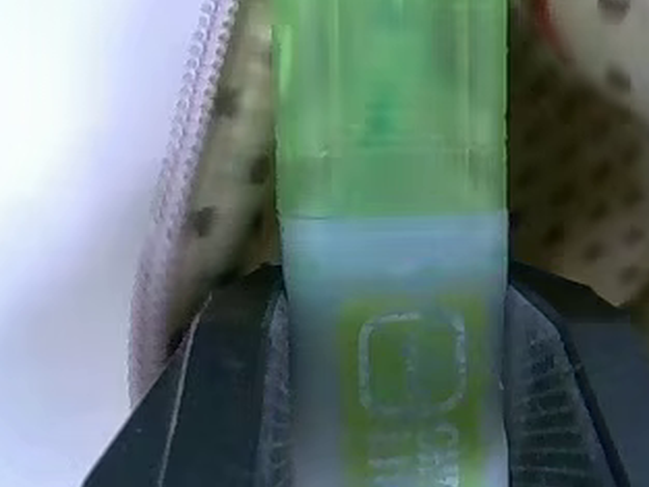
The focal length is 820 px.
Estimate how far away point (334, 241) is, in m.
0.085
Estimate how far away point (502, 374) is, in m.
0.090
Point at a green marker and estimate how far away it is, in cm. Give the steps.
Pixel: (390, 1)
Edge pixels: (291, 304), (503, 302)
Size in pixels = √((503 - 291)² + (304 - 302)²) = 212 px
True size ≈ 2.3 cm
Distance = focal length × true size / size in pixels = 820 × 2.3 / 212 = 8.9 cm
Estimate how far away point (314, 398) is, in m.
0.087
